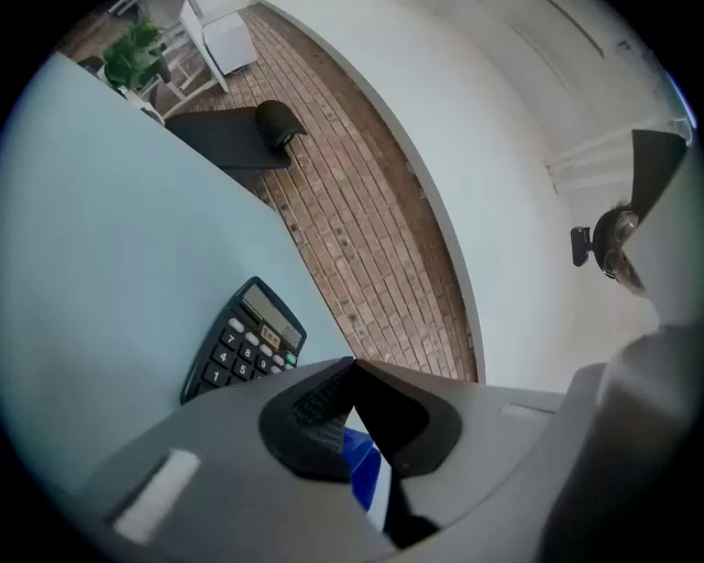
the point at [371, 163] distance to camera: 28 in
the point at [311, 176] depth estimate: 27 in
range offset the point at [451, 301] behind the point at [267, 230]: 16 in
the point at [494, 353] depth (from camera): 31 in
